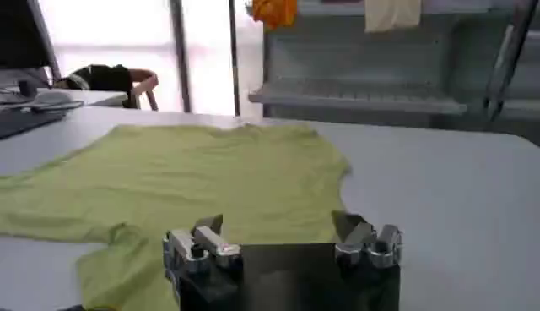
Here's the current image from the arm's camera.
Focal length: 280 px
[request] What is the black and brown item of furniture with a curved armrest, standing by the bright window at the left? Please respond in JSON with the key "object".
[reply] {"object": "chair"}
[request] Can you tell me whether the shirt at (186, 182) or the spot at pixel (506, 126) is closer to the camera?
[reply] It's the shirt at (186, 182).
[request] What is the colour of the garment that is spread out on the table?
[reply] The garment is yellowish green.
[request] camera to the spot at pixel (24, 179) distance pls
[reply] Roughly 44 centimeters.
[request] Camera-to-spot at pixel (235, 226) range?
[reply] The camera is 33 centimeters from the spot at pixel (235, 226).
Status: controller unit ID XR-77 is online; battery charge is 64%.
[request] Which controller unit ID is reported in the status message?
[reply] XR-77
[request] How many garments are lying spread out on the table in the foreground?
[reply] One garment.
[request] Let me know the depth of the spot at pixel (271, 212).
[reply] Depth: 36 centimeters.
